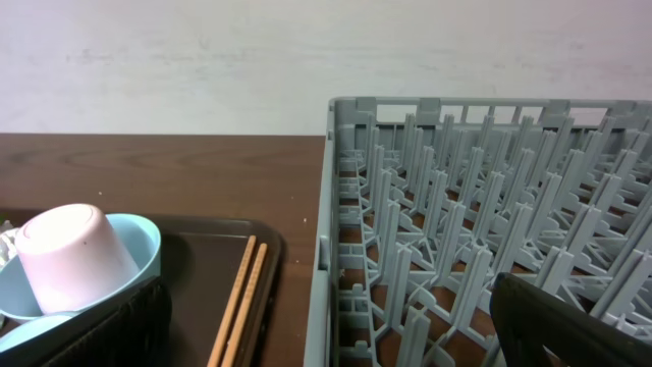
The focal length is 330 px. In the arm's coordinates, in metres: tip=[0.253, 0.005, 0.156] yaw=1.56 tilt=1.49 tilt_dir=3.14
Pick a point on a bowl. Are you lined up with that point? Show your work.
Bowl: at (137, 230)
Where the gripper would land if it went straight down: below the image
Gap right in the image ≈ -0.183 m
Gap up in the image ≈ 0.185 m
Image right, in the arm's axes = (cos(yaw), sin(yaw)) = (cos(1.56), sin(1.56)) = (0.011, 1.000)
Image up, in the arm's axes = (-sin(yaw), cos(yaw)) = (-1.000, 0.011)
Move = gap right × image right + gap up × image up = -0.183 × (0.011, 1.000) + 0.185 × (-1.000, 0.011) = (-0.187, -0.181) m
New position = tip + move = (0.253, 0.005) + (-0.187, -0.181) = (0.066, -0.176) m
Length of the move = √((-0.187)² + (-0.181)²) = 0.260 m
Lined up (within 0.02 m)? 0.260 ≥ 0.02, so no
